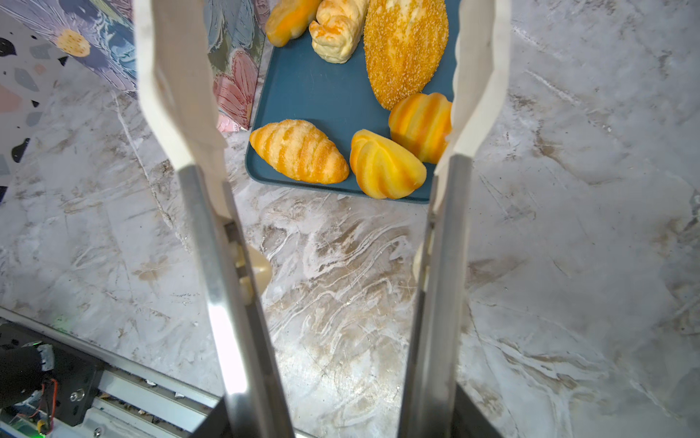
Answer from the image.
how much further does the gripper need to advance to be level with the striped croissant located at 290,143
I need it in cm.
I'd say 22.2 cm.
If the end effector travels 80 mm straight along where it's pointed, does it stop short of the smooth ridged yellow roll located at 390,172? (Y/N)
Y
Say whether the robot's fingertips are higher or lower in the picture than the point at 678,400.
The robot's fingertips are higher in the picture.
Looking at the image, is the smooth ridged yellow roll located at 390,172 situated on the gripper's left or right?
Pretty sure it's right.
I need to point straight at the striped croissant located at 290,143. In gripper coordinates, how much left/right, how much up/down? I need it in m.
Aligning the claw with the striped croissant located at 290,143 in the tool frame takes 0.058 m to the left and 0.032 m up.
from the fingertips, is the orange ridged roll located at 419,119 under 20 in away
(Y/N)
Y
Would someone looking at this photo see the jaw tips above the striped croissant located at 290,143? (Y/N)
N.
